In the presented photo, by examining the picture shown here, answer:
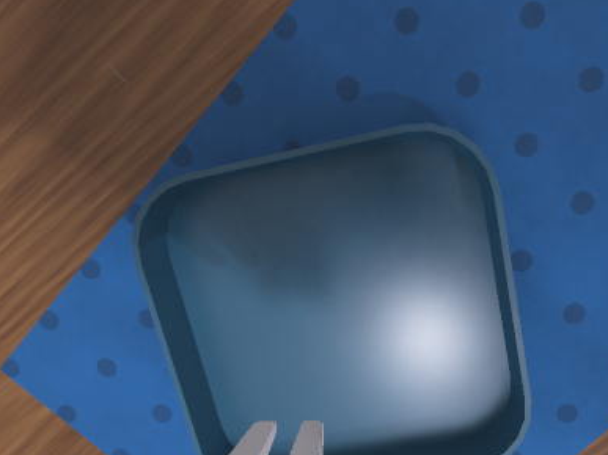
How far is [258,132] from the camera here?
0.178 m

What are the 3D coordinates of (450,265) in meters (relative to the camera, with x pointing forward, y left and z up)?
(0.163, -0.062, -0.016)

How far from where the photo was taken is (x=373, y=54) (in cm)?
16.5

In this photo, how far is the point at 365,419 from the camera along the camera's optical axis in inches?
6.97

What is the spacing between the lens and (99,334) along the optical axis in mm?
203

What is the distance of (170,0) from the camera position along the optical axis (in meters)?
0.183

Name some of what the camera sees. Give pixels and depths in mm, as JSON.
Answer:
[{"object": "tray", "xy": [343, 308], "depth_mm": 174}]

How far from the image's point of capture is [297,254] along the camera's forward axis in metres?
0.176

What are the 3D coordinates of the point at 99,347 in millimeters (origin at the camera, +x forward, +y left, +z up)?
(204, 92, -57)

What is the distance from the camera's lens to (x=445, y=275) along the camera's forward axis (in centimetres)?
16.4

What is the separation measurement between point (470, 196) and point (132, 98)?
0.145 meters

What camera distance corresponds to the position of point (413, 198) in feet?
0.537
